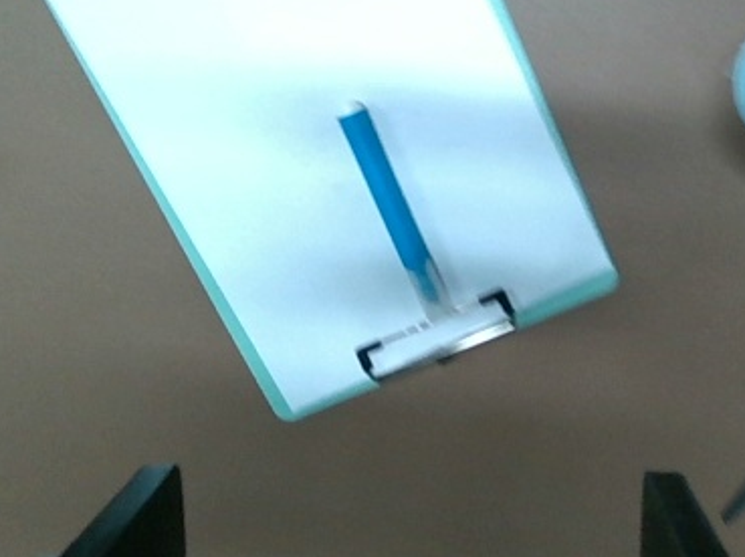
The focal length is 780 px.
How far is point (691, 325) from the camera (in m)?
0.46
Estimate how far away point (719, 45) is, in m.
0.42
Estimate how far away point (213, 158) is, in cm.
43.4
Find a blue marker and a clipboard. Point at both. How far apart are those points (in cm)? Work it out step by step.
Blue marker: pixel (390, 214), depth ≈ 43.0 cm
Clipboard: pixel (225, 81), depth ≈ 42.4 cm
Difference across the image ≈ 11.5 cm
Depth difference = 43.0 − 42.4 = 0.6 cm
Straight-line distance = √(difference across the image² + depth difference²) = √(11.5² + 0.6²) = 11.5 cm
